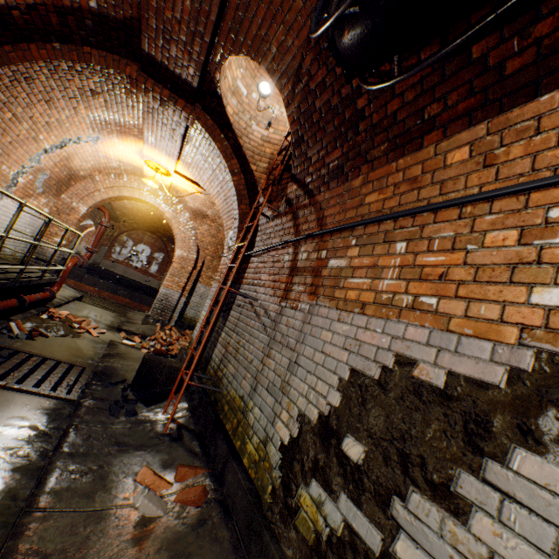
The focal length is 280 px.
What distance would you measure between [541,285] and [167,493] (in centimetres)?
302

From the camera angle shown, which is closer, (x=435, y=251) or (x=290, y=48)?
(x=435, y=251)

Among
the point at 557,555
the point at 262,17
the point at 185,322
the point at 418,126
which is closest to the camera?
the point at 557,555

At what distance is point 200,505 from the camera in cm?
223

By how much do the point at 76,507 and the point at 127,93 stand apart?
598cm

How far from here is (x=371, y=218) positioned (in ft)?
7.20

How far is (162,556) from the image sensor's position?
1.87 metres

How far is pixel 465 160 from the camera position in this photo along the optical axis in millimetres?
1653

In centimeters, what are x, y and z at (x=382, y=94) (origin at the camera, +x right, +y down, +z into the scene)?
(81, -145, 220)

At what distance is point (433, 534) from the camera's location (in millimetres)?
1154

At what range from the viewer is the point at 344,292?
7.49 ft

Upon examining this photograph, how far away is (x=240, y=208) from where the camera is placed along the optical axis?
16.6 ft

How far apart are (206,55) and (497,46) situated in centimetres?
328

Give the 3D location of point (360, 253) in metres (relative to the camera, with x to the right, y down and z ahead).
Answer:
(0.66, -0.21, 2.28)

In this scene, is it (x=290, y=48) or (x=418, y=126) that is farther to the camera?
(x=290, y=48)

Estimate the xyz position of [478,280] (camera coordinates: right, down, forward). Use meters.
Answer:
(1.00, 0.01, 1.41)

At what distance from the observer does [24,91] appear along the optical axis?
175 inches

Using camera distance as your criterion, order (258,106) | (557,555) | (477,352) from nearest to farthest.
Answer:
(557,555) < (477,352) < (258,106)

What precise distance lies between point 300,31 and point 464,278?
2.70 meters

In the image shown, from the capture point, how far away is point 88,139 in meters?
6.61

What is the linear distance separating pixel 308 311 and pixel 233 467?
153 cm

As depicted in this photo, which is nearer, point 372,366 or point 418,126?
point 372,366

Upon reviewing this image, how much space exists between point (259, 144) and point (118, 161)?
5728mm
